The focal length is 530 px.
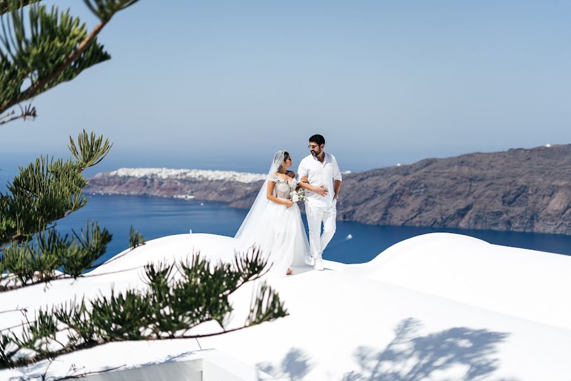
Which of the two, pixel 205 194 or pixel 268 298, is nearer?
pixel 268 298

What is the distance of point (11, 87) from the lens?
1.81m

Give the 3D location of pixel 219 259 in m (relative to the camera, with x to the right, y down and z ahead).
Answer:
(-0.33, 0.35, 2.65)

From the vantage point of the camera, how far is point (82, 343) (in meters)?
2.61

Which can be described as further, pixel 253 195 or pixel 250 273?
pixel 253 195

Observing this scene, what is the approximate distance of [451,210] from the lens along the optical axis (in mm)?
28141

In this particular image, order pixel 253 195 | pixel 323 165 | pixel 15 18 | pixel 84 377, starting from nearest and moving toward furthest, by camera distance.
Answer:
pixel 15 18 < pixel 84 377 < pixel 323 165 < pixel 253 195

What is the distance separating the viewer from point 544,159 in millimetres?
31156

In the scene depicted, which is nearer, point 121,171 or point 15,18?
point 15,18

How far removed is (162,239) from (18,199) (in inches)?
227

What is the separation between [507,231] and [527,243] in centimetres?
422

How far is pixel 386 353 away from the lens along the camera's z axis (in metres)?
4.27

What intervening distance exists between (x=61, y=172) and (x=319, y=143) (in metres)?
3.14

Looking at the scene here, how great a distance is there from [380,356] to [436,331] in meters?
0.65

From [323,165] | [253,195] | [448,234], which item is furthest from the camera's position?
[253,195]

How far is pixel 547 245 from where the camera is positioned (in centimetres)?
2228

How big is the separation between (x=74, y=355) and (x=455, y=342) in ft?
10.5

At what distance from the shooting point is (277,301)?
2.36 metres

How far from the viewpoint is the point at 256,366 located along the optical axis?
430cm

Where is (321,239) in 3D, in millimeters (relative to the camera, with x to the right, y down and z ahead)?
(418, 573, 6137)

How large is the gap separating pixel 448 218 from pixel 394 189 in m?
3.35

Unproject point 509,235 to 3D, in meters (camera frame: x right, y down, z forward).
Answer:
(11.05, 2.24, 26.00)

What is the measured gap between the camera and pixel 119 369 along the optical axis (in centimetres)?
359
